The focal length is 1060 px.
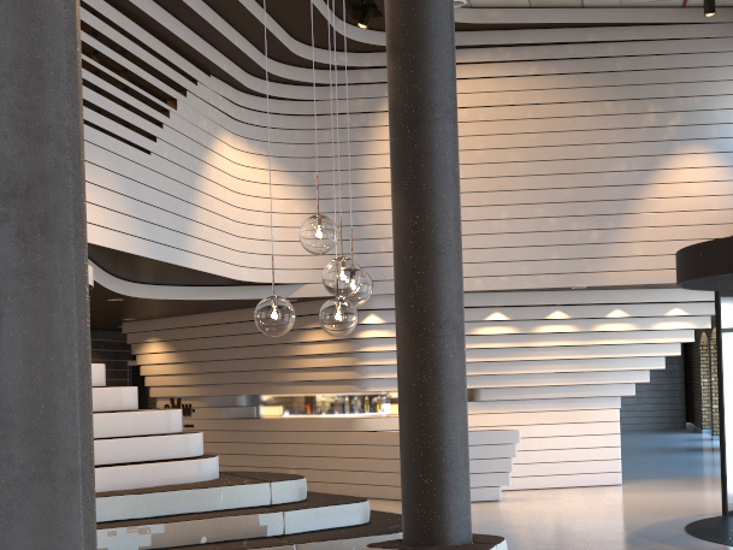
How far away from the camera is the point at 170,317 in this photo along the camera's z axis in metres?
16.5

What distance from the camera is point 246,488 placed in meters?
7.25

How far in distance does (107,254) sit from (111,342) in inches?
313

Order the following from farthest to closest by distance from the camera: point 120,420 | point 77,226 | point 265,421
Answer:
1. point 265,421
2. point 120,420
3. point 77,226

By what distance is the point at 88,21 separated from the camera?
958cm

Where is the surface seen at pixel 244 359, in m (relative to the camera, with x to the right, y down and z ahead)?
(-1.80, 1.25, 15.61)

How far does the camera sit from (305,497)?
25.0 feet

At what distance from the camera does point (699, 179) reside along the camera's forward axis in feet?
45.5

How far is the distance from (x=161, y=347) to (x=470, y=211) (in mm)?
5837

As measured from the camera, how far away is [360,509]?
754cm

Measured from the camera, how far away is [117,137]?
1003 cm

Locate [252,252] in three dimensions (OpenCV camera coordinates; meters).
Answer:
(-1.43, -0.28, 13.26)

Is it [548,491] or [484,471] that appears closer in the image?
[484,471]

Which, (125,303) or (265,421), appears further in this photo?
(265,421)

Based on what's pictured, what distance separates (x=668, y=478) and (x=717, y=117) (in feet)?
17.6

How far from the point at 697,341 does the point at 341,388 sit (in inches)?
636

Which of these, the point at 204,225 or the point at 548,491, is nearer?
the point at 204,225

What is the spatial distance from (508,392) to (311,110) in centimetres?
471

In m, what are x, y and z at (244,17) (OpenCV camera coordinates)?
(-1.33, -2.78, 11.78)

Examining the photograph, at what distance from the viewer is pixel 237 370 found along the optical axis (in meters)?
15.7

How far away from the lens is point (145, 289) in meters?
12.9

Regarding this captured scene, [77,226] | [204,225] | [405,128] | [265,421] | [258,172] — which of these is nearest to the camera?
[77,226]

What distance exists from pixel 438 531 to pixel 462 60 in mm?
9264
